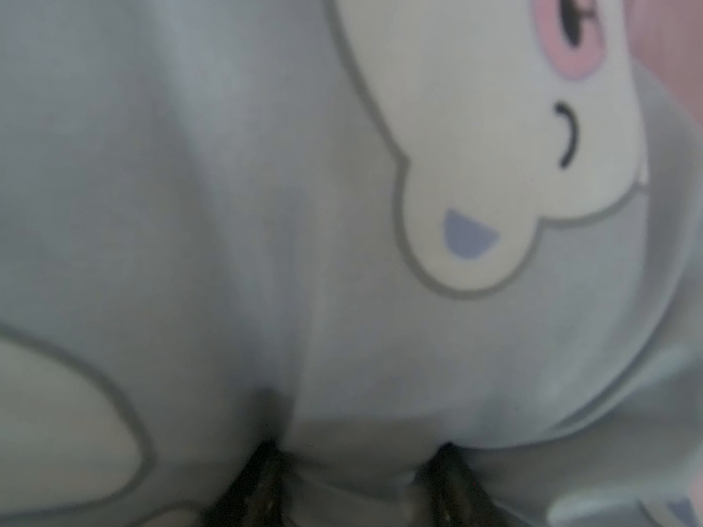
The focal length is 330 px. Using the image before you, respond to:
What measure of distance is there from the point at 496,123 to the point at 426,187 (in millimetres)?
18

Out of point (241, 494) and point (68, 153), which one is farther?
point (241, 494)

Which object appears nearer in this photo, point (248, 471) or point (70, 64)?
point (70, 64)

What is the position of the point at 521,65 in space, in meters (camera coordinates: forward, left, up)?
(0.065, -0.033, 0.036)

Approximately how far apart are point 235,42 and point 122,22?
0.051 ft

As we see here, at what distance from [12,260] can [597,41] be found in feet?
0.387

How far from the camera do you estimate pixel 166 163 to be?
2.16 inches

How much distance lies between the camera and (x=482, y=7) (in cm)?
6.2

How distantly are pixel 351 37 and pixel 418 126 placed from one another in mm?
18

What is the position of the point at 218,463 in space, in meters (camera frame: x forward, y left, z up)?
(0.082, 0.033, -0.047)

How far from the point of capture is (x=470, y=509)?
0.068 metres

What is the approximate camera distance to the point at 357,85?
0.188 ft

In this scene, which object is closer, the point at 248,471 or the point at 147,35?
the point at 147,35

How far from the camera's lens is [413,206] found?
65mm

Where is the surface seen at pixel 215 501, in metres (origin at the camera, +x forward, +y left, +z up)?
(0.084, 0.034, -0.057)

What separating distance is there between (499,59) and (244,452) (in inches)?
3.94

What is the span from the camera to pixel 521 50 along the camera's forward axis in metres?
0.065

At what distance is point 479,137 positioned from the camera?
6.4cm

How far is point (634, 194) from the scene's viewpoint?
77 millimetres

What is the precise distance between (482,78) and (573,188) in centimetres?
3.0

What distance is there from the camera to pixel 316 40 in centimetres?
5.5
